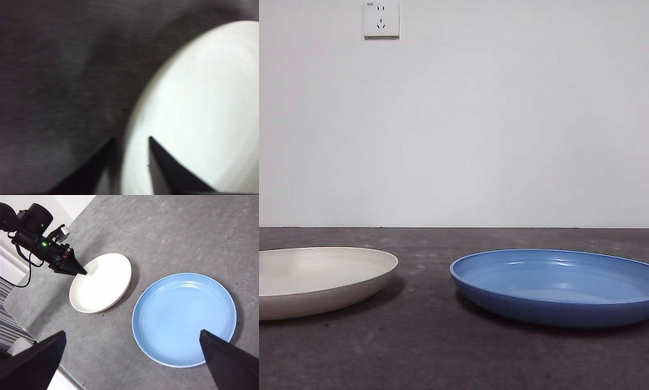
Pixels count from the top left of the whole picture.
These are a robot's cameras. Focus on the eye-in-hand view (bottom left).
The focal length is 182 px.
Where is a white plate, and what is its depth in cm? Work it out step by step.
Pixel: (101, 281)
Edges: (75, 309), (126, 257)
Apparent size = √((126 − 75)² + (309 − 257)²) = 73 px
Actual size ≈ 19.6 cm
Distance from the camera = focal length × actual size ÷ apparent size = 182 × 19.6 ÷ 73 = 48.9 cm
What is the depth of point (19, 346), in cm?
53.1
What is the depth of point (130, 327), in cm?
41.6
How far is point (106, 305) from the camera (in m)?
0.459
